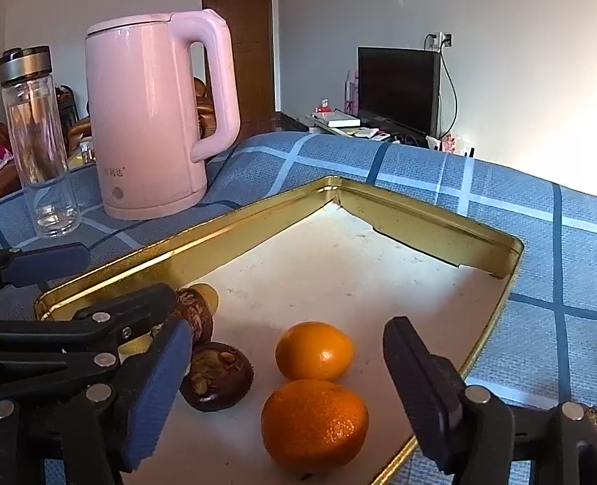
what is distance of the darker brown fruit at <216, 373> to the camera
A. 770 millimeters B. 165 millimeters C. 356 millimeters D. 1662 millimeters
B
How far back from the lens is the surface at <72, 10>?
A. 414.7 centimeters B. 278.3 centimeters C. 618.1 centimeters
B
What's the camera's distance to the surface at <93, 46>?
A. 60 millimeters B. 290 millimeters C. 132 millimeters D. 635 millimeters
B
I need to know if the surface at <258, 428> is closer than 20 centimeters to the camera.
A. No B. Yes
B
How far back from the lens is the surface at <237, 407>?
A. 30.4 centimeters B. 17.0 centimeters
B
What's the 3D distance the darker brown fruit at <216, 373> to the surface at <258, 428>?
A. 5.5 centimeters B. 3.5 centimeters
B
